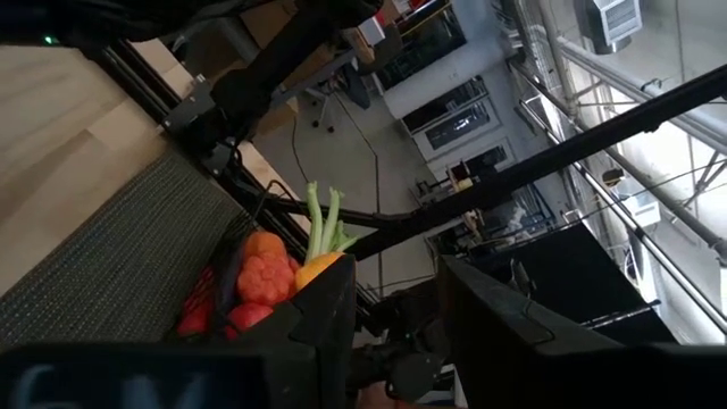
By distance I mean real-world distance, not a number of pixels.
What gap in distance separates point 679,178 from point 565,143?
160.03 inches

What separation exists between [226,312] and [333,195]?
0.31 m

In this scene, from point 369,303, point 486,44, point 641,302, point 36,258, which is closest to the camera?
point 36,258

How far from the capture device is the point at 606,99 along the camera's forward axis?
15.025 ft

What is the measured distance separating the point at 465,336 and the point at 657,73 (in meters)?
4.61

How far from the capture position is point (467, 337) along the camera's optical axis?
8.3 centimetres

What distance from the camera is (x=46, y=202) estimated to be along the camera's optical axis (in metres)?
0.40

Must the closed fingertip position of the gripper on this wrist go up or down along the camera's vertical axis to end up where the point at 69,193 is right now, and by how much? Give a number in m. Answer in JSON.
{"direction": "up", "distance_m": 0.036}

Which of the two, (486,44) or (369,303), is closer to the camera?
(369,303)

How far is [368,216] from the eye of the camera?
73.7 centimetres

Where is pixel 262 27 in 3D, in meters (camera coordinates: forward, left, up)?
(1.853, 0.520, 0.913)

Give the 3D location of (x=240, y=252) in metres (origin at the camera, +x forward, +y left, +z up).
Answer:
(0.533, 0.182, -0.065)

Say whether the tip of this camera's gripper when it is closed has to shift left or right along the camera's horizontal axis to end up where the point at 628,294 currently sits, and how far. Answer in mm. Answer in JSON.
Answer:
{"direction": "right", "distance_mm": 1652}

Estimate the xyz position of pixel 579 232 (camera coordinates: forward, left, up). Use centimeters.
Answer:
(266.9, -156.4, -17.8)

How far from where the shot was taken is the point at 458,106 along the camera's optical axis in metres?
5.29

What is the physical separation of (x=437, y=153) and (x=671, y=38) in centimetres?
289.1

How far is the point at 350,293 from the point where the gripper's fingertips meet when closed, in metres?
0.03

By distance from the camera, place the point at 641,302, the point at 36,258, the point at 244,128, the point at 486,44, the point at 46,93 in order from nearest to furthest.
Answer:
the point at 36,258, the point at 46,93, the point at 244,128, the point at 641,302, the point at 486,44

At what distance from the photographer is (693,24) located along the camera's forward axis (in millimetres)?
2921

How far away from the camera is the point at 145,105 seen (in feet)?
1.92

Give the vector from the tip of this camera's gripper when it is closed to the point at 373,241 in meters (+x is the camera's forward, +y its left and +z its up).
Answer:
(0.654, -0.005, -0.050)

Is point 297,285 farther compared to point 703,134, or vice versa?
point 703,134

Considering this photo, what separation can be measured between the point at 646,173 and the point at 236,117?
15.481 feet

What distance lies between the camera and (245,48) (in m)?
1.92

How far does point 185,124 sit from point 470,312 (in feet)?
2.11

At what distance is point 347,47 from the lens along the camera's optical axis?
7.099 feet

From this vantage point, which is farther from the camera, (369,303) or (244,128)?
(369,303)
